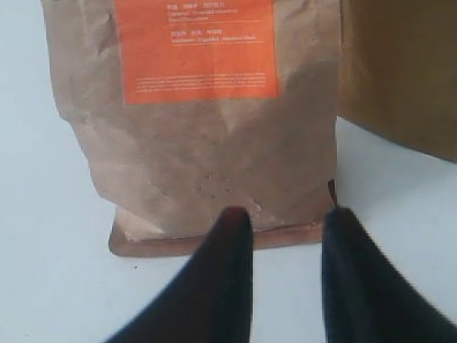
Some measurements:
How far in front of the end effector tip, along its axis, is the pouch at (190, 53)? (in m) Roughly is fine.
around 0.13 meters
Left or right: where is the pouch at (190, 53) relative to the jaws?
left
